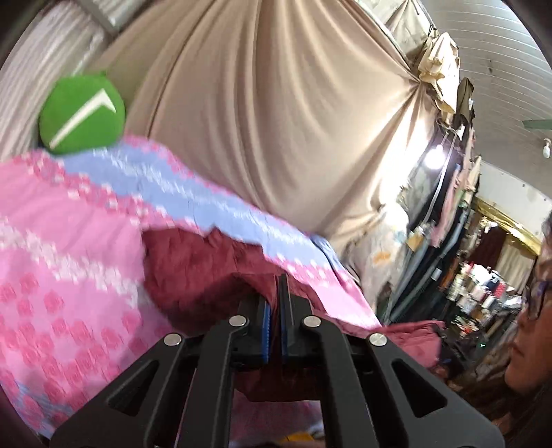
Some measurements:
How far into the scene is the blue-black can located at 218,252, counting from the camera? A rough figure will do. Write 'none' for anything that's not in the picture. none
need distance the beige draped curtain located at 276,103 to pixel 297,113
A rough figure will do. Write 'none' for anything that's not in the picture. 0.10 m
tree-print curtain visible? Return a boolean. false
